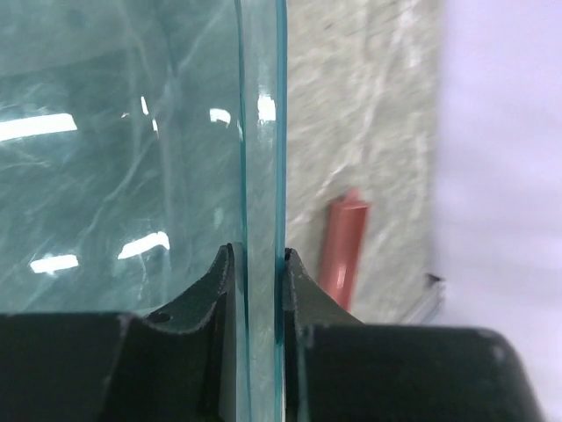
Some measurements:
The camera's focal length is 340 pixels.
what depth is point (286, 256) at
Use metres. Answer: About 0.130 m.
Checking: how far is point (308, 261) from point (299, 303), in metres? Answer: My estimate is 0.285 m.
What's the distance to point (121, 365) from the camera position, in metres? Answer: About 0.036 m.
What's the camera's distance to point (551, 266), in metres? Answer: 0.499 m.
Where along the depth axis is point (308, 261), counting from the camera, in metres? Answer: Its depth is about 0.369 m.
